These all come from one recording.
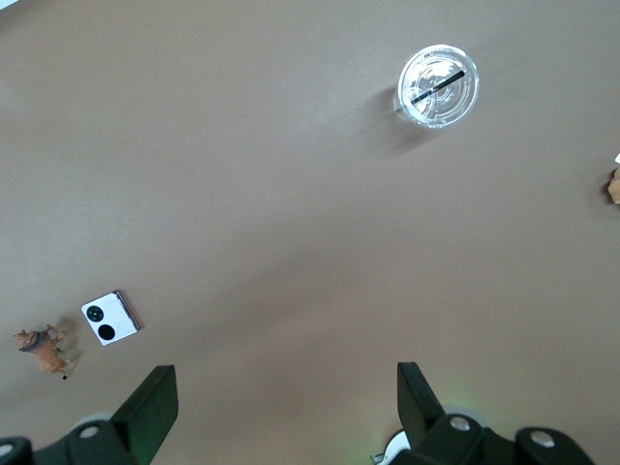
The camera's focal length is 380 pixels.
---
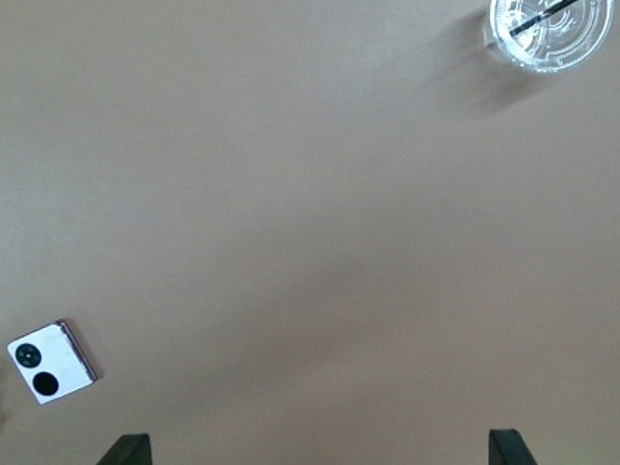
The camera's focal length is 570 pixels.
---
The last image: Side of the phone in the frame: left.
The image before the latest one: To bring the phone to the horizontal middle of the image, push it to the right.
